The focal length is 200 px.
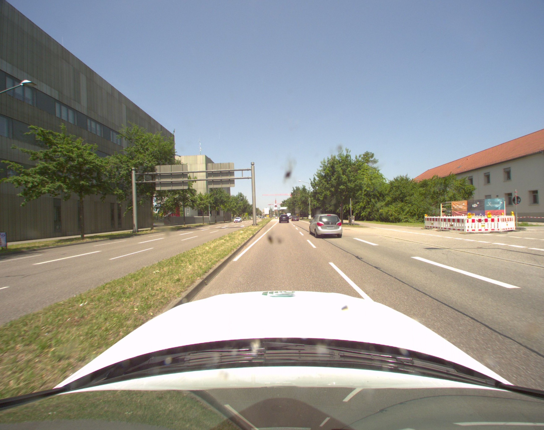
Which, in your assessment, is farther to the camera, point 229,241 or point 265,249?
point 229,241

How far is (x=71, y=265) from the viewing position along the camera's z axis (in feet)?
24.2

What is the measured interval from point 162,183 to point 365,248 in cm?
2464

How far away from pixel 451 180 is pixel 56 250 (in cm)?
3933

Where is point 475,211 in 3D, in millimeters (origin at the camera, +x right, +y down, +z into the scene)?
(20858, -210, 21225)

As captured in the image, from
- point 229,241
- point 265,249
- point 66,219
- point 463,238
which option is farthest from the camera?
point 66,219

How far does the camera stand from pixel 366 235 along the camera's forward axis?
47.1 feet

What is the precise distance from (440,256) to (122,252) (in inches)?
535

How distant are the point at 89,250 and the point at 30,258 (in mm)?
2180

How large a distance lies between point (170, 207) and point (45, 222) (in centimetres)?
1362

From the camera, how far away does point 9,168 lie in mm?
14544

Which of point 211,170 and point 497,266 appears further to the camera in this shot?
point 211,170

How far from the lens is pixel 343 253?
7875 mm

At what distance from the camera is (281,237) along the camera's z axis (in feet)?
46.4

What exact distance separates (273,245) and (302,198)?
45.7 meters

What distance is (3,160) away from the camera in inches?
704

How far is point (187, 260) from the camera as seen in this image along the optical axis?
19.9ft

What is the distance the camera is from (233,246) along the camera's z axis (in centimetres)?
873

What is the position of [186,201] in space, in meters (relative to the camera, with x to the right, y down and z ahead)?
(-16.30, -2.29, 37.29)

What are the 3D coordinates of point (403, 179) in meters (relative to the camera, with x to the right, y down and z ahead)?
(19.73, -5.21, 31.59)

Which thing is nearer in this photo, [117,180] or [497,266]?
[497,266]

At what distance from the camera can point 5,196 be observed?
59.3 ft

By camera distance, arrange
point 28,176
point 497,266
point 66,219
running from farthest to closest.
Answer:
point 66,219 → point 28,176 → point 497,266
